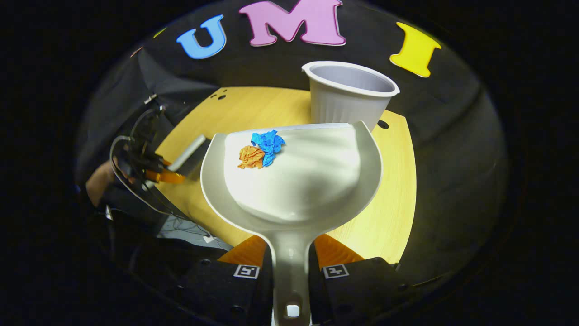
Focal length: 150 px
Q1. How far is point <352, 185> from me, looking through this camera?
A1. Roughly 15.8 centimetres from the viewpoint.

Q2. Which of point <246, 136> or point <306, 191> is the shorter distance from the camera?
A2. Closer: point <306, 191>

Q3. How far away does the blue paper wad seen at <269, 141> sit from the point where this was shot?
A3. I'd estimate 18.9 centimetres.

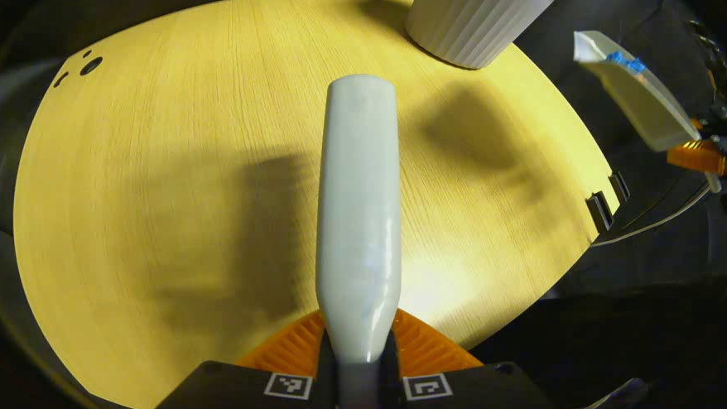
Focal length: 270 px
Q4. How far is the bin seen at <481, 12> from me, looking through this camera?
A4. Roughly 24.7 centimetres from the viewpoint.

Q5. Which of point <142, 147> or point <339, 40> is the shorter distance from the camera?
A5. Closer: point <142, 147>

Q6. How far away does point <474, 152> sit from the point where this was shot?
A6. I'd estimate 31.1 centimetres.

